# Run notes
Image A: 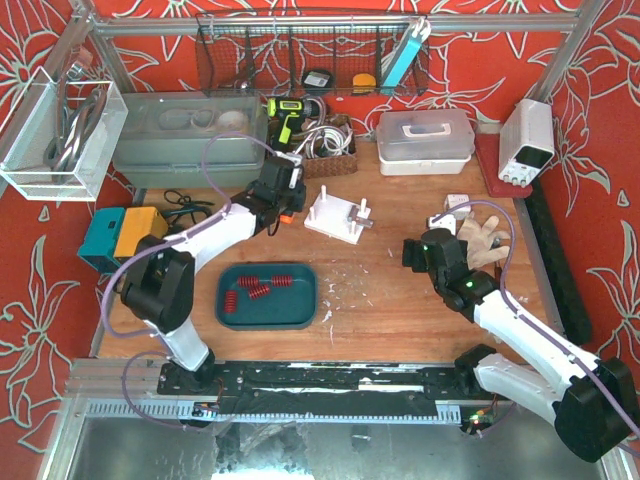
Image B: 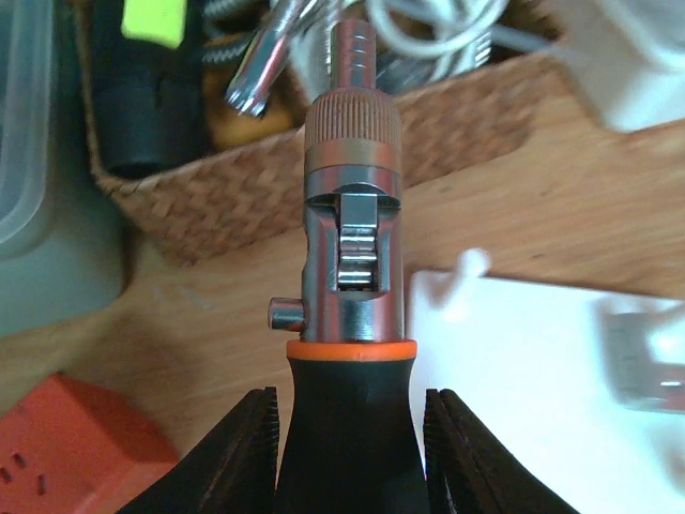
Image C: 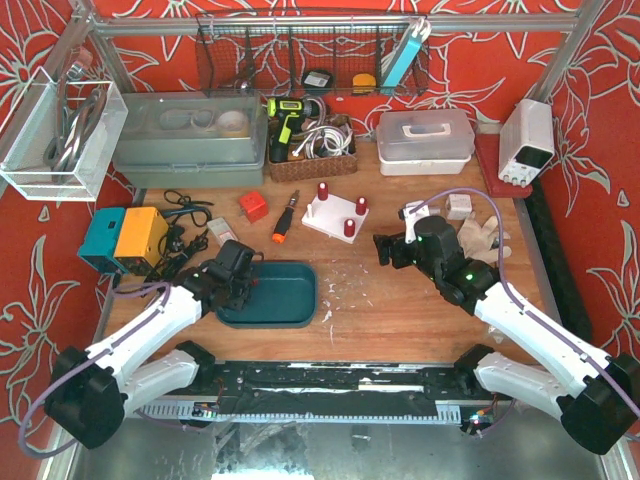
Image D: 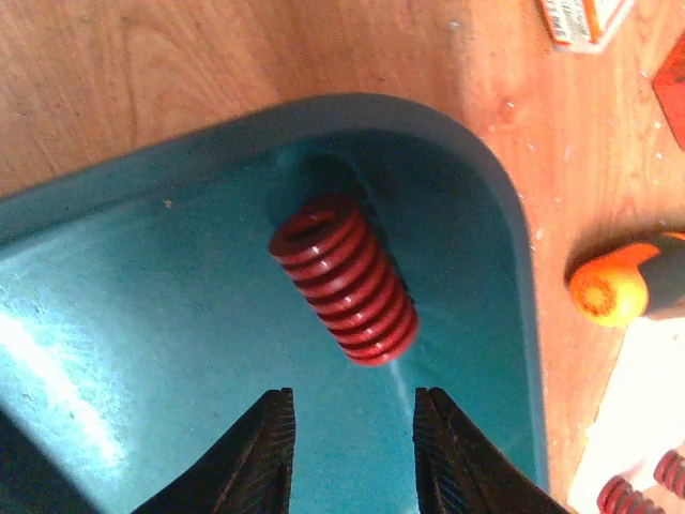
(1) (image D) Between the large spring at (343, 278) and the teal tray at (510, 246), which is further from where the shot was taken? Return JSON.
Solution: {"result": "large spring"}
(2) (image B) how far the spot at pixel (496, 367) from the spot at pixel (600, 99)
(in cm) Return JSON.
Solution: {"result_cm": 22.9}
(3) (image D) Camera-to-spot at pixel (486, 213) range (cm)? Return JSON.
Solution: {"result_cm": 9.2}
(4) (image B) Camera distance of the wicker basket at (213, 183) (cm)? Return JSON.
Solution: {"result_cm": 20.9}
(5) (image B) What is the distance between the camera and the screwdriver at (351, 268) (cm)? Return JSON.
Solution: {"result_cm": 8.4}
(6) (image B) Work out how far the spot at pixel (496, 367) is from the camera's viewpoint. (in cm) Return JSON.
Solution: {"result_cm": 22.6}
